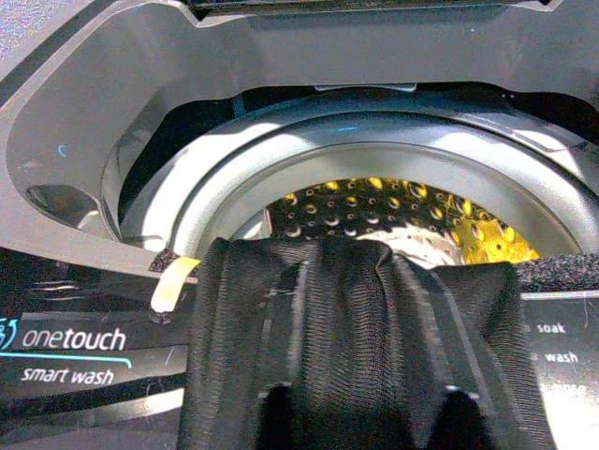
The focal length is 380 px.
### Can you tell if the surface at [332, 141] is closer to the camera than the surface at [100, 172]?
No

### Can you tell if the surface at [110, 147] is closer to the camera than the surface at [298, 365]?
No

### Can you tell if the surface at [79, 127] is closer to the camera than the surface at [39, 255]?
No

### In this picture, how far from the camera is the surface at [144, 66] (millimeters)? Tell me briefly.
Roughly 308 mm.

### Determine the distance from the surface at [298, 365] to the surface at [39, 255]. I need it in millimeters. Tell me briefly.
Just about 117 mm.

